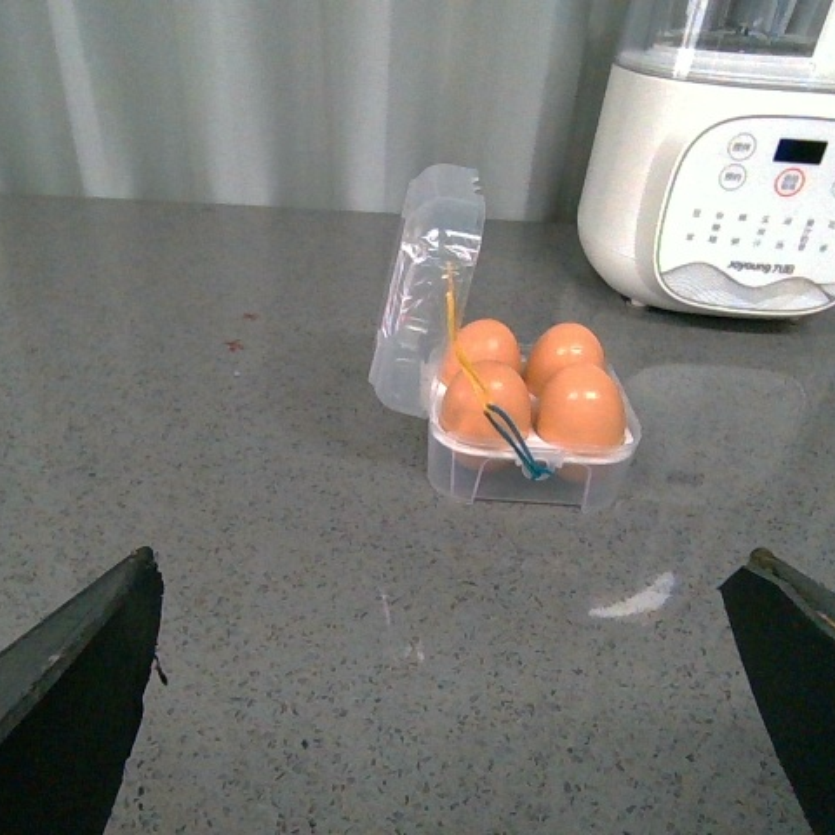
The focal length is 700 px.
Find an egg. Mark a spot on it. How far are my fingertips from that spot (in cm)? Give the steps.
Where the fingertips would meet: at (442, 574), depth: about 10.2 cm
Egg: at (581, 413), depth: about 31.1 cm
Ahead = object depth - fingertip depth = 31.1 - 10.2 = 20.9 cm
Right of the fingertips: about 8.1 cm
Down from the fingertips: about -2.8 cm
Distance = sqrt(ahead^2 + right^2 + down^2) = sqrt(20.9^2 + 8.1^2 + (-2.8)^2) = 22.6 cm
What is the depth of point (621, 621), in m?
0.276
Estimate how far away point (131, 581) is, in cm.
8.9
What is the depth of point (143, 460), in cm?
35.2
